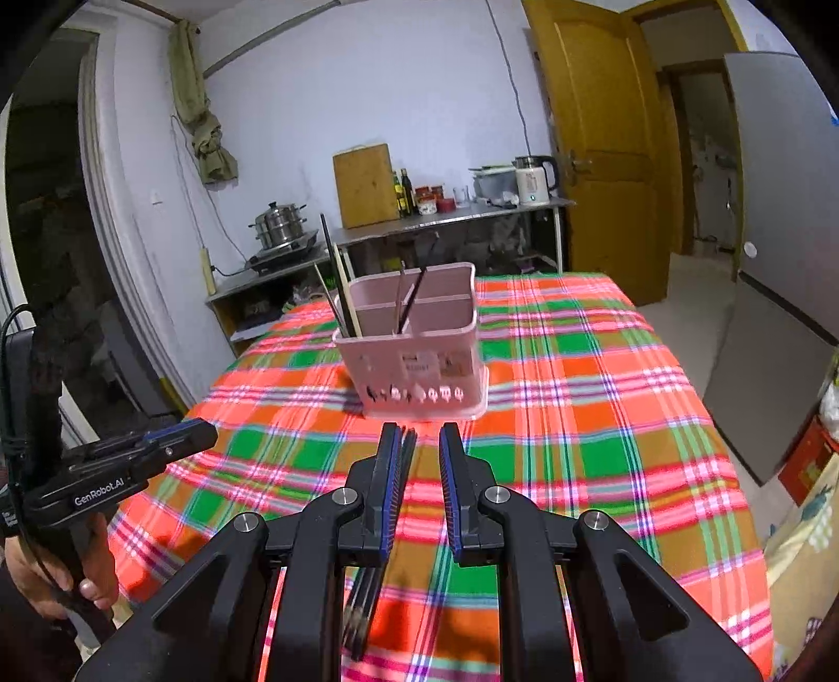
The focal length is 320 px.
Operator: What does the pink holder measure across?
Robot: 143 millimeters
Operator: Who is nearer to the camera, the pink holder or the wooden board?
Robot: the pink holder
